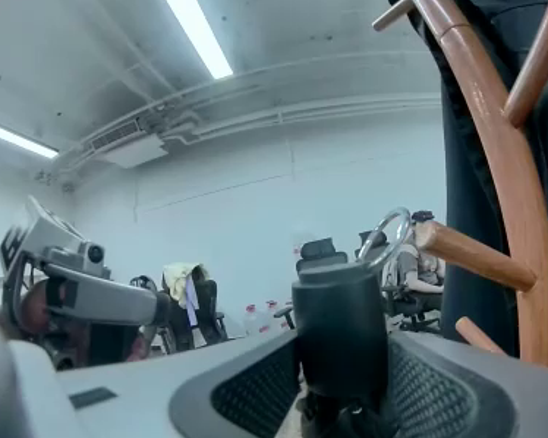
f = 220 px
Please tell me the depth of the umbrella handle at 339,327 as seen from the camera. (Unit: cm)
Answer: 7.9 centimetres
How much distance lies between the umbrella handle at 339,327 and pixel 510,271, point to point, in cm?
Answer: 11.1 centimetres
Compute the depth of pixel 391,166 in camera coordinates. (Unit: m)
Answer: 2.747 metres
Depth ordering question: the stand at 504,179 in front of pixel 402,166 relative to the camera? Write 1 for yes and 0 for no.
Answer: 1
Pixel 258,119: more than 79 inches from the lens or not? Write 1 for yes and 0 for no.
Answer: 1
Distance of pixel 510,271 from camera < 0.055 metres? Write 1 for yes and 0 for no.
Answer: 0
